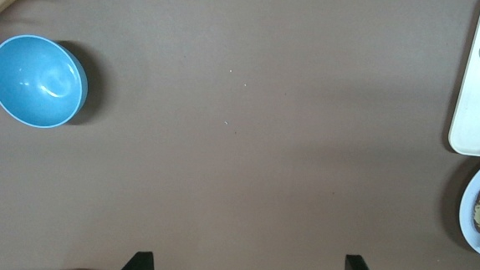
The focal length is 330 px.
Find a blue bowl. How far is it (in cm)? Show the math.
Position in the image: (43, 79)
Edges: (43, 38), (43, 127)
Size in pixels = 127 - 38 = 89 px
Real size ≈ 13.4 cm
Depth = focal length * real size / size in pixels = 330 * 13.4 / 89 = 49.7 cm
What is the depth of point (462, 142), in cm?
55.9
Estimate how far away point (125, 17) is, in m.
0.51
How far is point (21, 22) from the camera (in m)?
0.51
